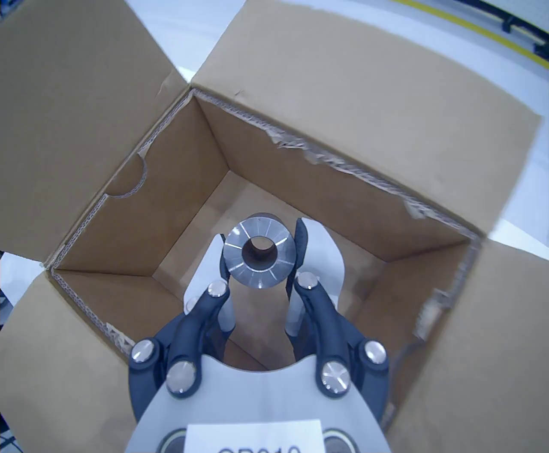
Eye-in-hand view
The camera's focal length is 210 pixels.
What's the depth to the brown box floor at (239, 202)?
33.8 cm
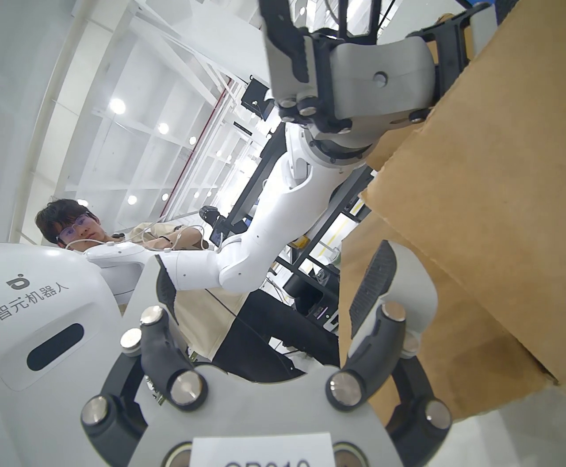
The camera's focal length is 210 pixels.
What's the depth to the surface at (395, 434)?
6.2 cm
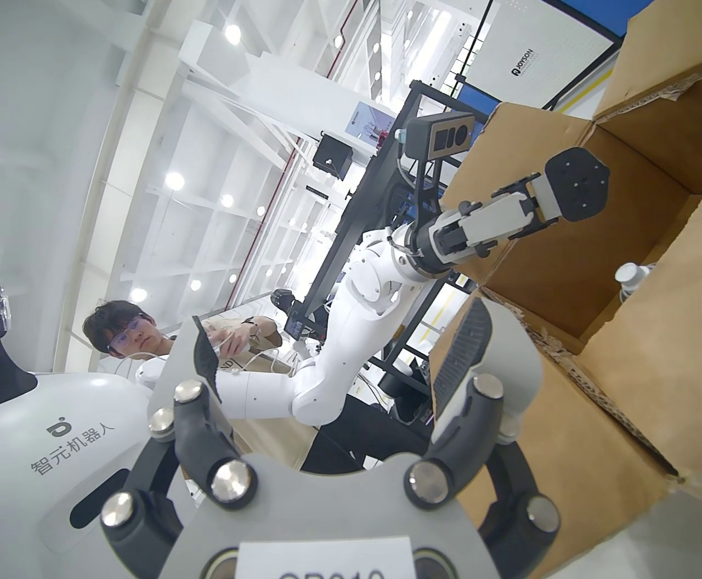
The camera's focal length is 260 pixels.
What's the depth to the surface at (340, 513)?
5.4 cm
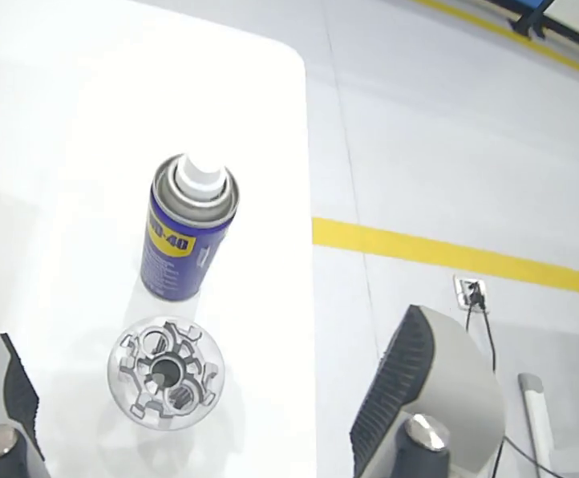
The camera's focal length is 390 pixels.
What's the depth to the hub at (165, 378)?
17.7 cm
